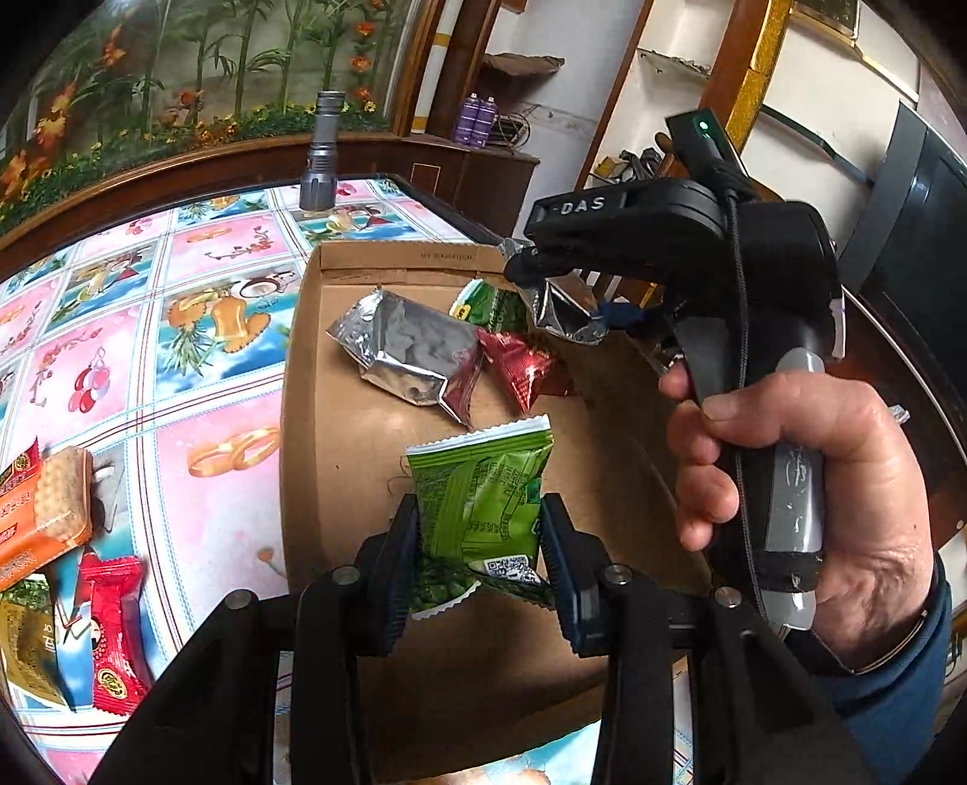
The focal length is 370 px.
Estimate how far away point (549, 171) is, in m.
1.341
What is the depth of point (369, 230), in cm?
35.2
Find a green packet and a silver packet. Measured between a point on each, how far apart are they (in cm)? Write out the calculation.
Green packet: at (478, 483), depth ≈ 10.7 cm
Silver packet: at (417, 352), depth ≈ 18.8 cm
Offset across the image ≈ 5.9 cm
Depth offset = 18.8 - 10.7 = 8.1 cm
Straight-line distance = sqrt(offset across the image^2 + depth offset^2) = sqrt(5.9^2 + 8.1^2) = 10.0 cm
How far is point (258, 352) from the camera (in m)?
0.198
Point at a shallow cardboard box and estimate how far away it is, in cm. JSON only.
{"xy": [485, 680], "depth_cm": 11.4}
